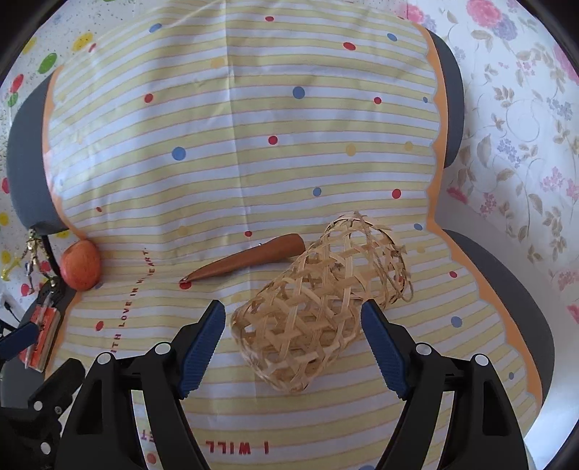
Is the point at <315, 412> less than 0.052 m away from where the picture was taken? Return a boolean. false
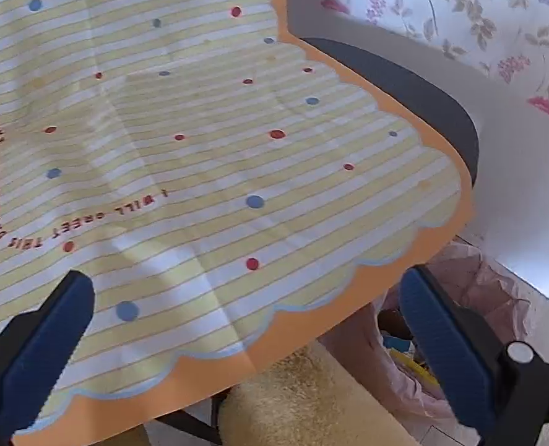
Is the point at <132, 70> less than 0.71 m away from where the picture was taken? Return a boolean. true
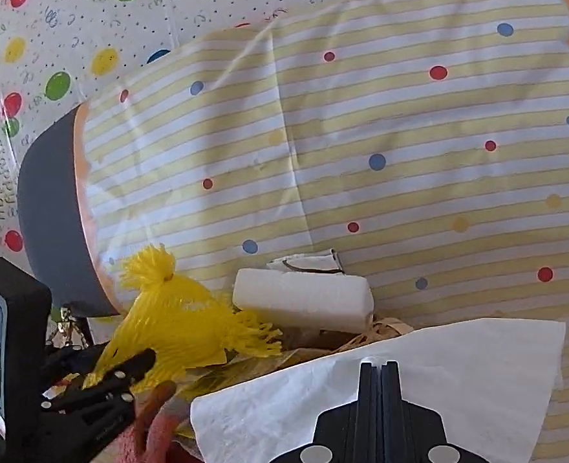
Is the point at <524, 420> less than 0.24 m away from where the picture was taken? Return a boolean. true
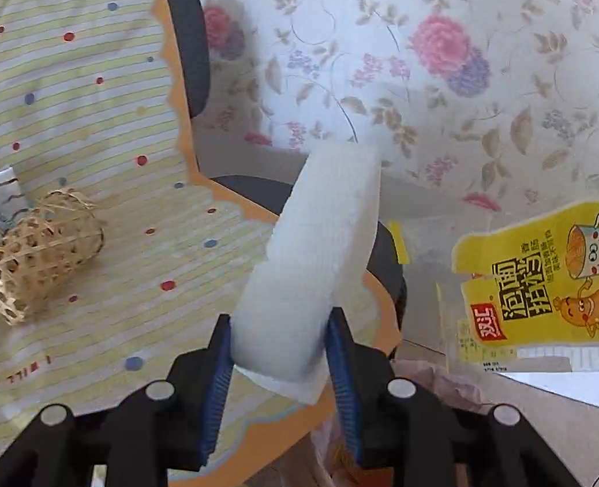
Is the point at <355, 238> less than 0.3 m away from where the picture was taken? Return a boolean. true
